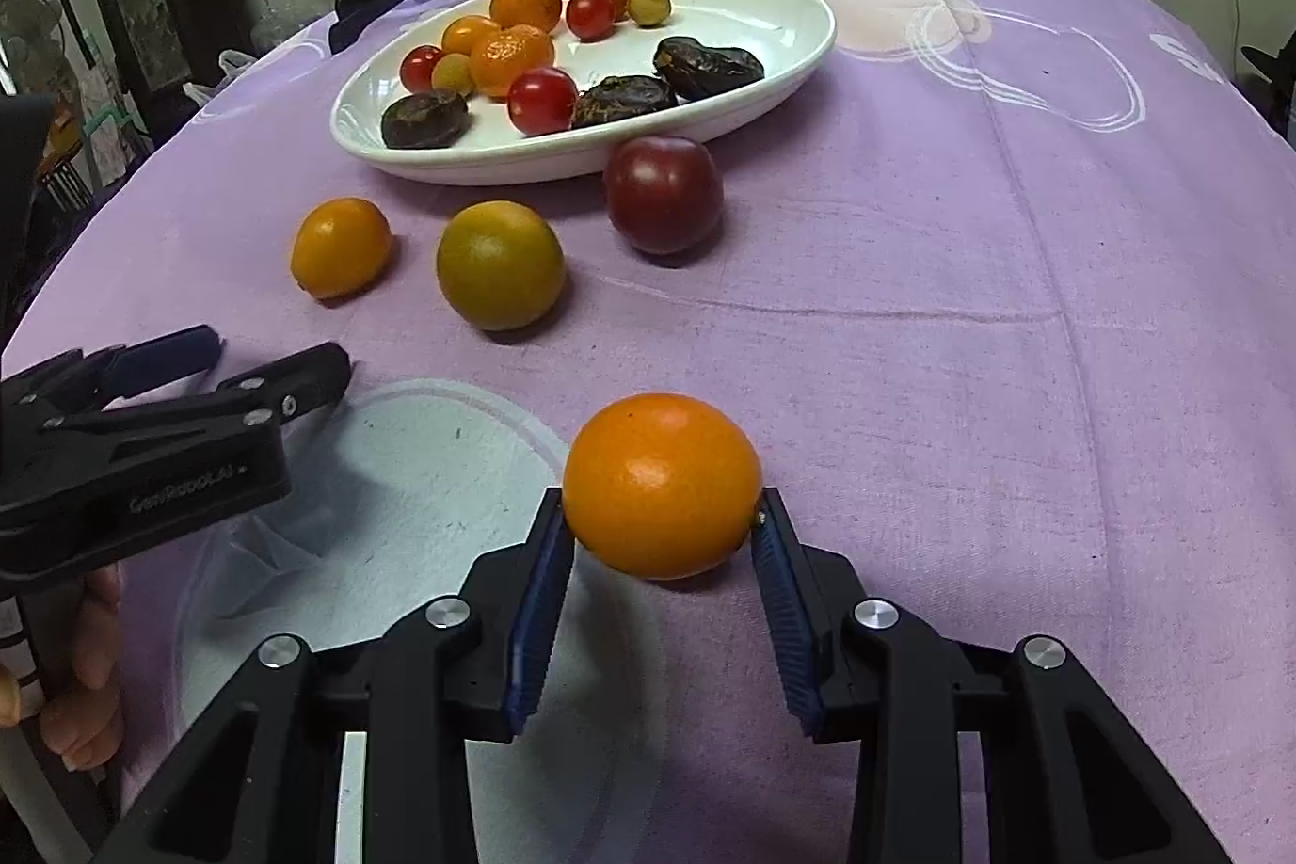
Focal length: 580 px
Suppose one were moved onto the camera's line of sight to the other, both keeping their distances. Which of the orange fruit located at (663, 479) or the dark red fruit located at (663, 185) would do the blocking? the orange fruit
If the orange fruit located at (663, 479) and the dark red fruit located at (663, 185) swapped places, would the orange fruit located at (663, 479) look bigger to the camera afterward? no
